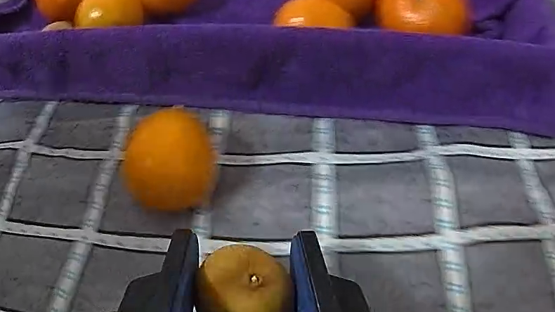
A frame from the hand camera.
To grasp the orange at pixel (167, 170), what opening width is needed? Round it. I'd put it at 0.03 meters.
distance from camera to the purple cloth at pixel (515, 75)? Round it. 0.14 meters, roughly.
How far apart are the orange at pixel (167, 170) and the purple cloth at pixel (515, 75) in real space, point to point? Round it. I'd say 0.14 meters.
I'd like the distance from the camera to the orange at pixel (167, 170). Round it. It's 0.14 meters away.
